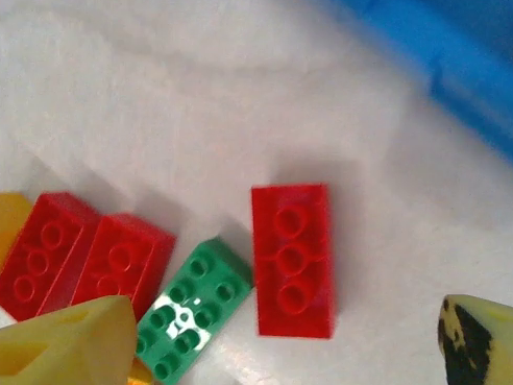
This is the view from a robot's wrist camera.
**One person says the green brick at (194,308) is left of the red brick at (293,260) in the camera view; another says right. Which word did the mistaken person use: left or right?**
right

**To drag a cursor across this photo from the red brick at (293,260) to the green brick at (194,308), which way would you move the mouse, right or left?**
left

